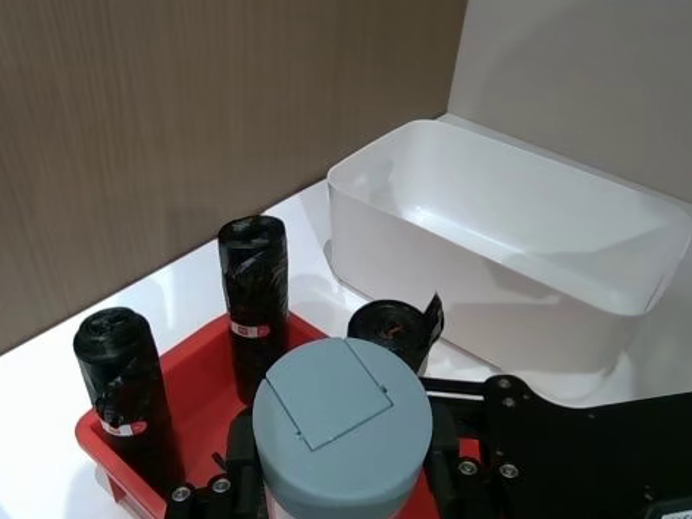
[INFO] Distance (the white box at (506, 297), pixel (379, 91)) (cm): 41
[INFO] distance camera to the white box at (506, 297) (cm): 47
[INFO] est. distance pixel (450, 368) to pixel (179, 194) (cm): 31
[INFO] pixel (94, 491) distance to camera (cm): 41
